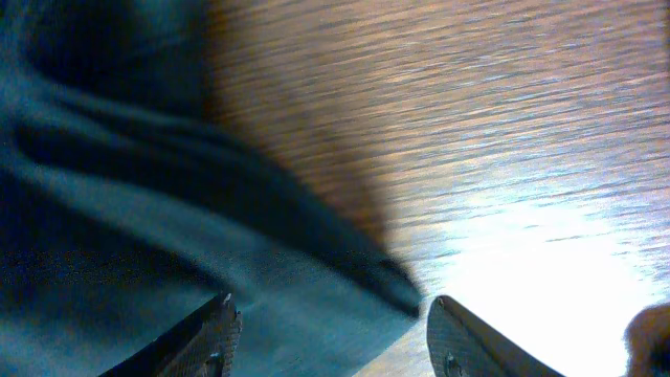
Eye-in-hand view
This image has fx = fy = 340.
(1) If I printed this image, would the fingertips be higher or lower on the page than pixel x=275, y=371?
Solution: higher
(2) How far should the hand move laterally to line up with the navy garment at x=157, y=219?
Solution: left 6.1 centimeters
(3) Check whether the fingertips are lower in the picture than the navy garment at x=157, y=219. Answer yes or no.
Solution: yes
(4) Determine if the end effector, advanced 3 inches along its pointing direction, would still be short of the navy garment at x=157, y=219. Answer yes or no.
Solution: no
